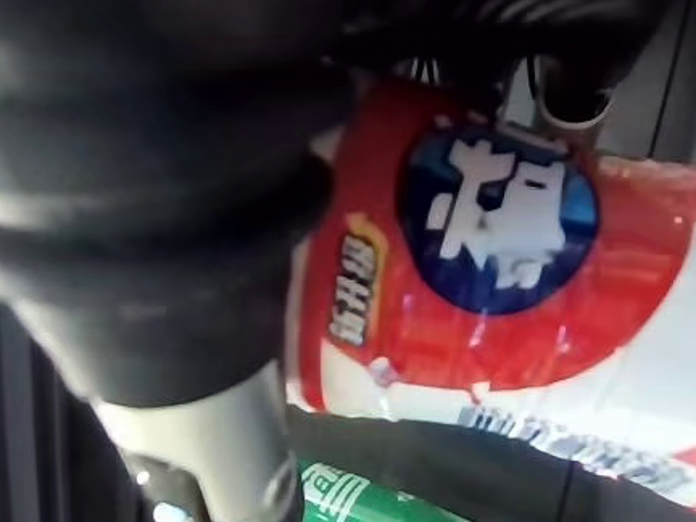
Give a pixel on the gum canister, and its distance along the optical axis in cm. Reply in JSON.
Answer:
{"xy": [608, 331], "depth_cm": 7.2}

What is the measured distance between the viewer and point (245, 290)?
0.063 metres

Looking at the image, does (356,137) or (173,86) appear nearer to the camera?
(173,86)

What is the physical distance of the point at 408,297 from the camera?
0.078 m

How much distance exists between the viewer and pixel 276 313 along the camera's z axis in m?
0.070

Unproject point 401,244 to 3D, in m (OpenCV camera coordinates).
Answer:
(0.009, -0.003, 0.078)

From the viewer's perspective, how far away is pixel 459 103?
8.6 centimetres

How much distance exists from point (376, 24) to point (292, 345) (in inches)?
1.99

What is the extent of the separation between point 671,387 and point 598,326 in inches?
0.57

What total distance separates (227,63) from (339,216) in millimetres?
33

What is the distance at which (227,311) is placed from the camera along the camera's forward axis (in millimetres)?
63

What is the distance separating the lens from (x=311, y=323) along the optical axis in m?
0.082

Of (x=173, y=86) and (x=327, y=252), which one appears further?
(x=327, y=252)

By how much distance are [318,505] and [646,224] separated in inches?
9.85

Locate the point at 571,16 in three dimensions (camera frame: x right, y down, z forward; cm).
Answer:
(3.5, -3.8, 7.6)

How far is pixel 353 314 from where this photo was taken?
80mm

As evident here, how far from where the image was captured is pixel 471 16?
0.253 feet
